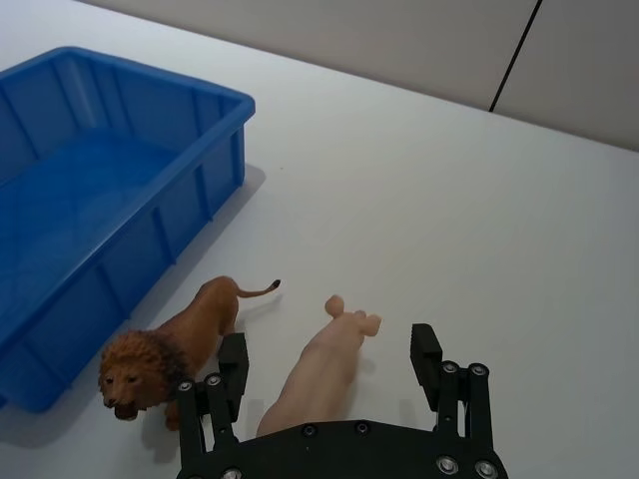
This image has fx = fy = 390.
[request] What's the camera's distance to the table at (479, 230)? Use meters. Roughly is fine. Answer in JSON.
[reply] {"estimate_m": 0.32}
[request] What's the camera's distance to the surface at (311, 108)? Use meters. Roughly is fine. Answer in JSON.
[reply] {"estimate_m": 0.43}
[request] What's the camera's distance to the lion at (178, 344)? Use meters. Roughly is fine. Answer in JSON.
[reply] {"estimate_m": 0.17}
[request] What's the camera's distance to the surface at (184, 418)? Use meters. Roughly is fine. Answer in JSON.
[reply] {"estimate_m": 0.13}
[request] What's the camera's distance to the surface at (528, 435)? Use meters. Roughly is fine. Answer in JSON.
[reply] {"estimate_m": 0.21}
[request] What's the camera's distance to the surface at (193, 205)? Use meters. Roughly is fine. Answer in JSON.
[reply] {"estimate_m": 0.27}
